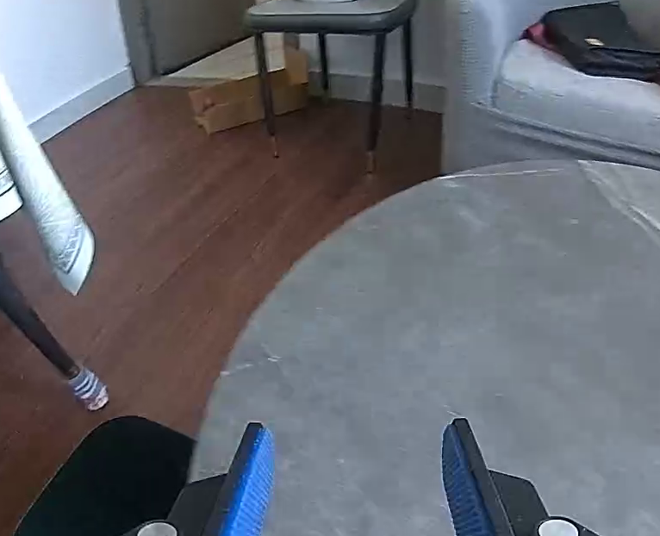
What distance separates the spot at pixel 149,402 from the camera?
=> 0.86 m
Depth to the spot at pixel 231,30, please.
=> 2.58 m
If you measured from the camera, how much farther would the spot at pixel 246,227 be than the spot at pixel 166,327?
=> 0.25 m
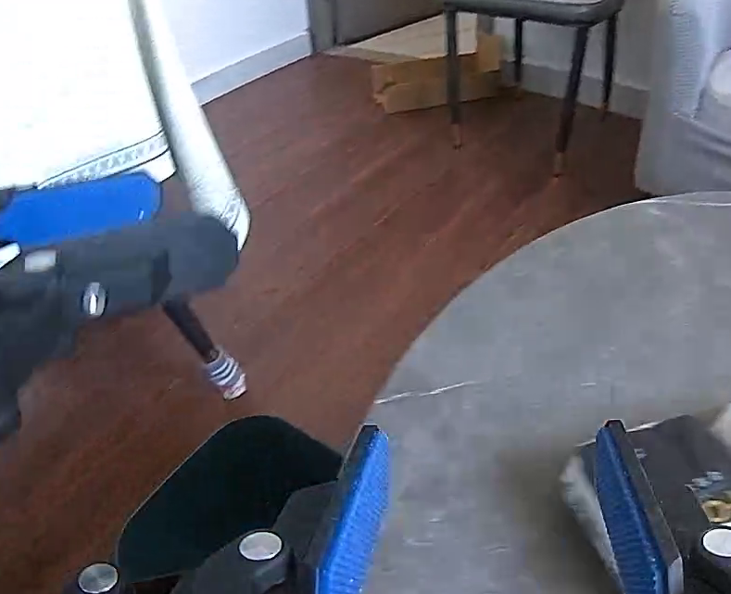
What distance separates the spot at pixel 215,56 from the camera?
=> 1.98 m
Depth to the spot at pixel 286,305, please.
=> 1.08 m
If you measured from the camera, how much farther would the spot at pixel 253,223 be than the spot at pixel 270,411?
=> 0.42 m
